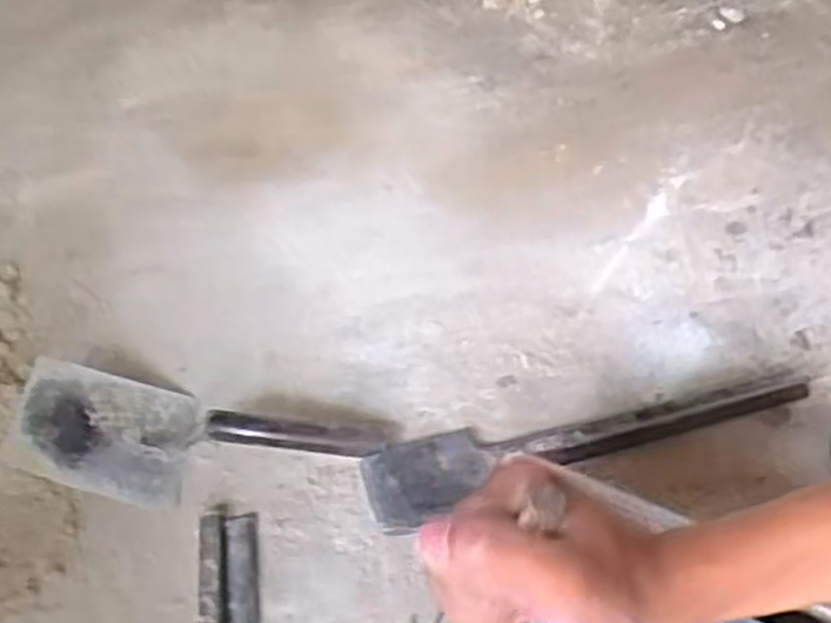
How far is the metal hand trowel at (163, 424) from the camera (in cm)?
72.6
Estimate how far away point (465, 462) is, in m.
0.693
